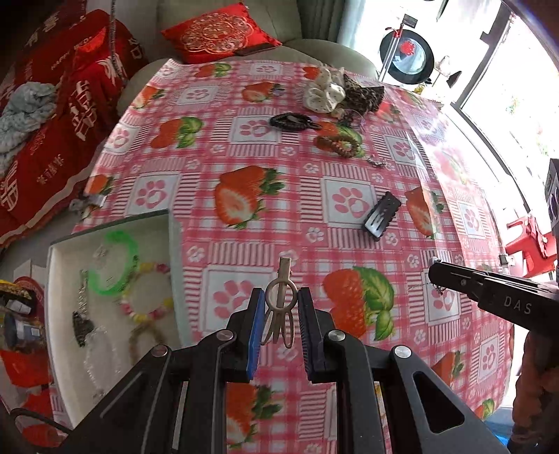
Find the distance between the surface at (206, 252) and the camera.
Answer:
21.7 cm from the camera.
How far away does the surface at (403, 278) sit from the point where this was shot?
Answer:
About 22.3 cm.
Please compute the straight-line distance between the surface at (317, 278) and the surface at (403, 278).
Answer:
They're about 10.8 cm apart.
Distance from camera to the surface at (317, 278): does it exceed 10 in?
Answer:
Nope.
